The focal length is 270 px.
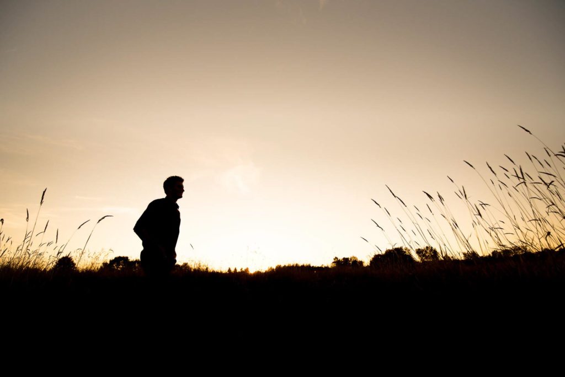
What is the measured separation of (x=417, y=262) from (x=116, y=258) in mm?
30340

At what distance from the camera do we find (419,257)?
4.49 metres

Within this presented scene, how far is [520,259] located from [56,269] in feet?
22.0

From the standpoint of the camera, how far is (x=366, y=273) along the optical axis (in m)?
5.14

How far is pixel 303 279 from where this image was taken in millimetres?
5352

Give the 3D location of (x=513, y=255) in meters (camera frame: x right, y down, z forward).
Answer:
(3.17, 0.92, 3.73)

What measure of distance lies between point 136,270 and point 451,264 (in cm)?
625

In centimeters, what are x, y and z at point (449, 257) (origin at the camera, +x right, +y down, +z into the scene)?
(247, 103, 402)

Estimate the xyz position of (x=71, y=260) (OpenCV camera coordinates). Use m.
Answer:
(-4.66, 1.59, 6.00)

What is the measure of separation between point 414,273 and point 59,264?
5929 millimetres

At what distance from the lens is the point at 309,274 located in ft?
20.8

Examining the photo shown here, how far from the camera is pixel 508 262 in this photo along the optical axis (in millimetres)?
3381

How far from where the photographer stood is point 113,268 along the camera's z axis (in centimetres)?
675

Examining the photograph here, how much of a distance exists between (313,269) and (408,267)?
371 cm

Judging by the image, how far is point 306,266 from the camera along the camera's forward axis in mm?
9109

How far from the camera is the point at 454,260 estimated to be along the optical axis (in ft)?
14.3

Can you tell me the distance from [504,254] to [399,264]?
1.44 meters

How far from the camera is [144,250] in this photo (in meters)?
4.11
